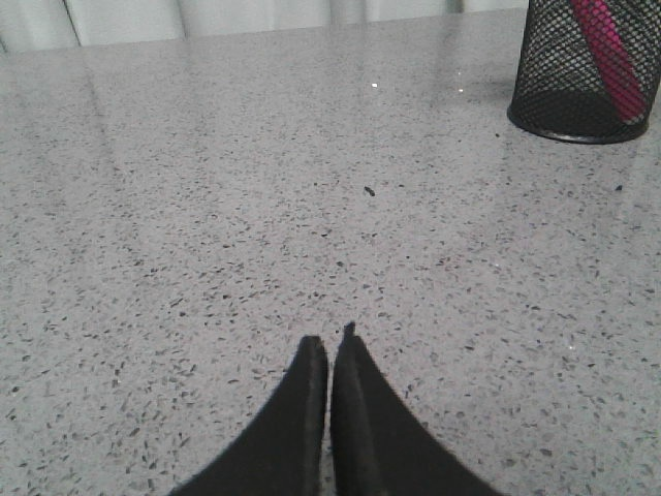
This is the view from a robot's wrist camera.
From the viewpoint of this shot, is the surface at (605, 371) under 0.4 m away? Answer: yes
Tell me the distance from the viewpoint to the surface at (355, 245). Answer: 0.229 m
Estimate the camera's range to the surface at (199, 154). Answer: 0.316 m
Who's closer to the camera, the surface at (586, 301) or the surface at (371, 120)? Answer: the surface at (586, 301)
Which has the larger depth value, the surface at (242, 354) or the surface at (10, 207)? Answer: the surface at (10, 207)
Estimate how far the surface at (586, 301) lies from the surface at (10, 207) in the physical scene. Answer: 0.280 m
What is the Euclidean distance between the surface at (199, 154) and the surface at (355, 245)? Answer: 0.138 m
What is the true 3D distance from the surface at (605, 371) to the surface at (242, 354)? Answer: 0.121 m
